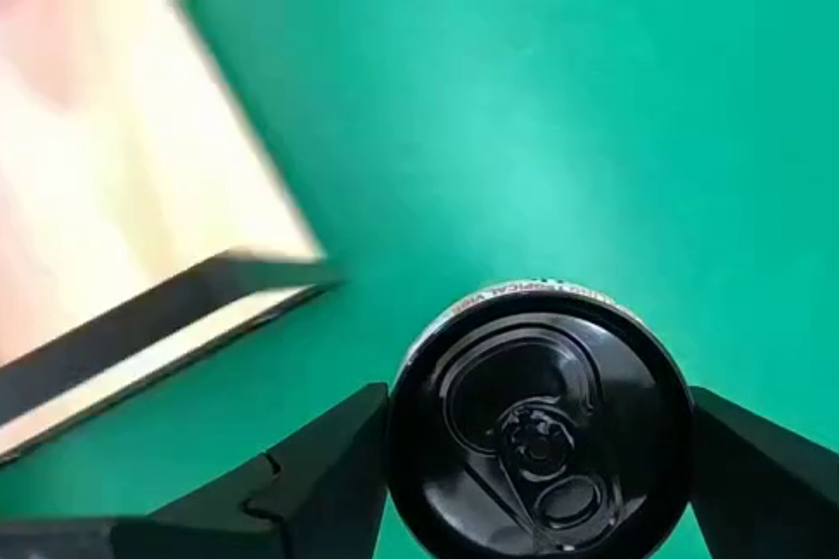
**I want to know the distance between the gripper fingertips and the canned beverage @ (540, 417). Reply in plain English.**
The canned beverage @ (540, 417) sits 1.2cm from the gripper's fingertips.

